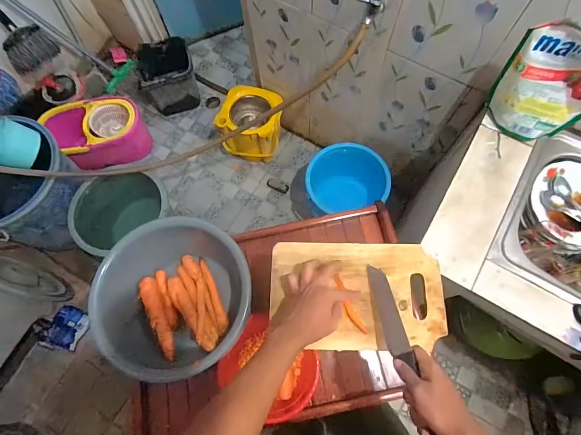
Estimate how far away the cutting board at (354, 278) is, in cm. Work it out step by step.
Endpoints: (269, 296), (444, 298)
Physical span ≈ 30.1 cm
Span in the image = sqrt((444 - 269)^2 + (298 - 296)^2) = 175 px
Focal length ≈ 330 px
Distance = focal length * physical span / span in the image = 330 * 30.1 / 175 = 56.8 cm
